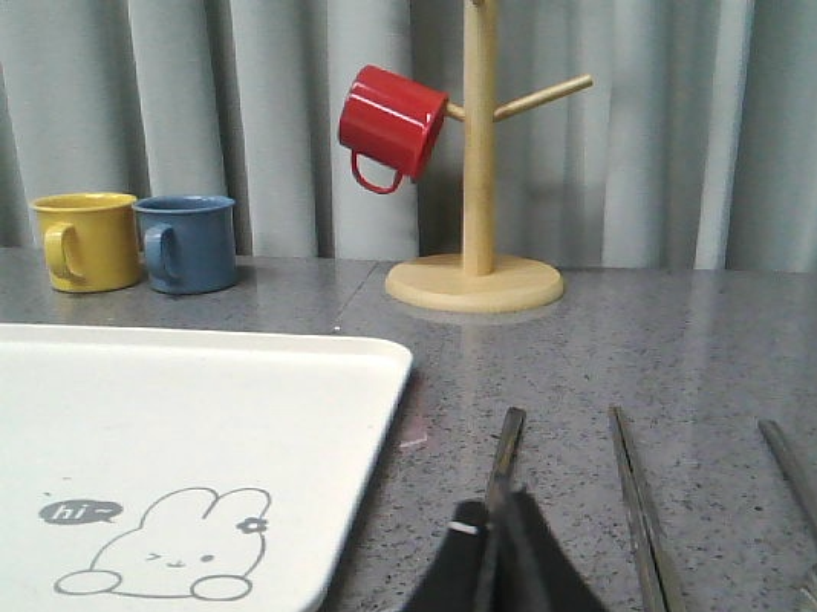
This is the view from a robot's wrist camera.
fingertips to the fork at (508, 444) along approach axis:
227 millimetres
the fork at (508, 444) horizontal offset from tool tip:
7 millimetres to the right
